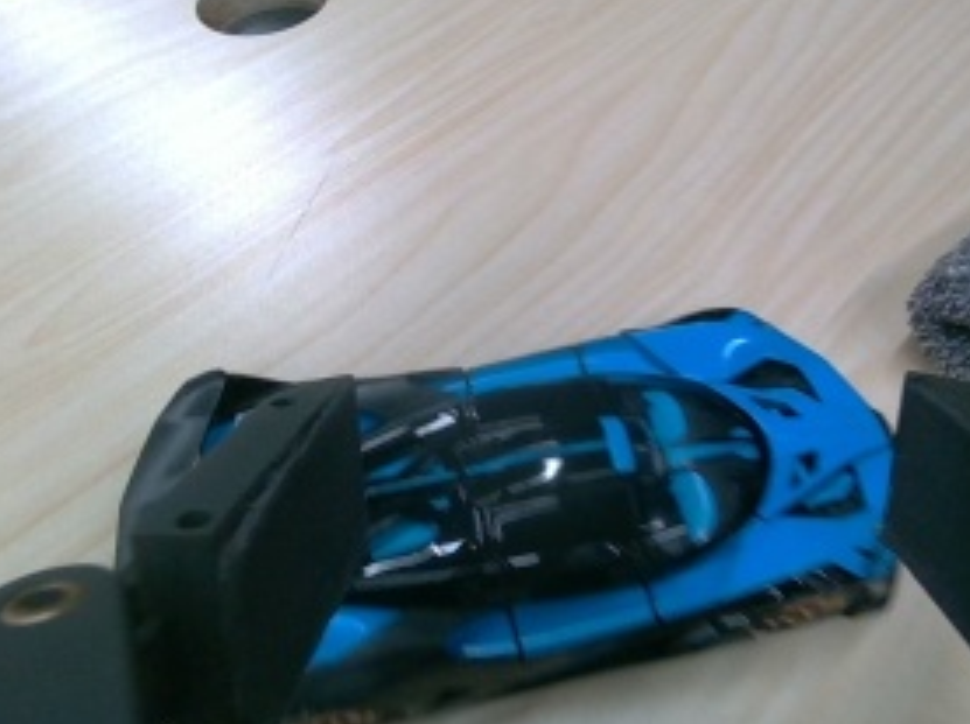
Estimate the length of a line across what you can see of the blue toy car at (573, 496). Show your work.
True size ≈ 6.2 cm
Edges: (544, 353), (607, 665)
Size in pixels = √((607 − 544)² + (665 − 353)²) = 318 px
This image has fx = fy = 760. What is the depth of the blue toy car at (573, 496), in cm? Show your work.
Depth = focal length × true size ÷ size in pixels = 760 × 6.2 ÷ 318 = 14.8 cm
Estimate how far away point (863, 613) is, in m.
0.157
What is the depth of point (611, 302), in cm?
20.5
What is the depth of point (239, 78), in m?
0.260
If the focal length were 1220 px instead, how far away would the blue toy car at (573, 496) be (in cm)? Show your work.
Depth = focal length × true size ÷ size in pixels = 1220 × 6.2 ÷ 318 = 23.8 cm
